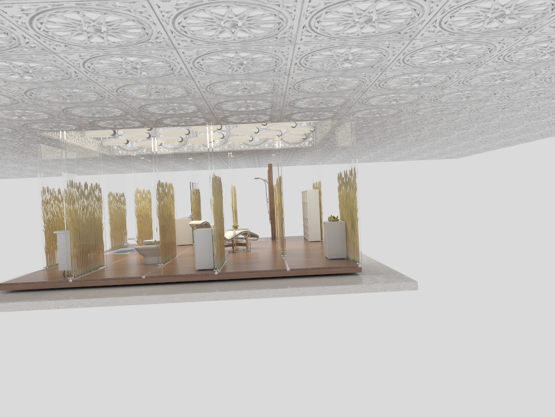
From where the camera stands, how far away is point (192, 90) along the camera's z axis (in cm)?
678

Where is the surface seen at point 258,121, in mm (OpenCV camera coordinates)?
(-387, -1738, 9665)

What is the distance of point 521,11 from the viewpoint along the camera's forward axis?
4385 mm

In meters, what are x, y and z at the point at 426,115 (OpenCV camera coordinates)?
(3.05, -1.90, 9.82)

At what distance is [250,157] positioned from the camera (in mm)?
17081

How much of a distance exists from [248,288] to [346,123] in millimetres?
3533

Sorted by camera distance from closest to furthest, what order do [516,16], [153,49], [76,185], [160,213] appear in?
[516,16] → [153,49] → [76,185] → [160,213]

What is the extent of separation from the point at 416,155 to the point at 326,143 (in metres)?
6.75

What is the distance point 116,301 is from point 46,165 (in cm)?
447

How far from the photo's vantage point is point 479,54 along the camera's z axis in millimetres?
5664

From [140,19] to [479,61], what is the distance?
13.5 ft

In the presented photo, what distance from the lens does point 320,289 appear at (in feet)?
24.3

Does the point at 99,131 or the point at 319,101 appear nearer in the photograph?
the point at 319,101

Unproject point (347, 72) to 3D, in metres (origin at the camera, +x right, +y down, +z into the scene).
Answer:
(0.91, -1.76, 6.21)

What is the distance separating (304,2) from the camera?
396 centimetres

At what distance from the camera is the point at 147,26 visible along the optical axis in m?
4.33

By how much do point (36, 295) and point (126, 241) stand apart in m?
8.00

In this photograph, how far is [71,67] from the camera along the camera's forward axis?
5445mm

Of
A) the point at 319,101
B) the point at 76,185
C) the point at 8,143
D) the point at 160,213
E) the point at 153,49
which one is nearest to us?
the point at 153,49

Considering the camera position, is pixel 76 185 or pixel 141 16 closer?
pixel 141 16

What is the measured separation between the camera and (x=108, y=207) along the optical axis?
47.1 feet

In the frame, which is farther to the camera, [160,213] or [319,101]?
[160,213]

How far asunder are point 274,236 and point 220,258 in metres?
6.63
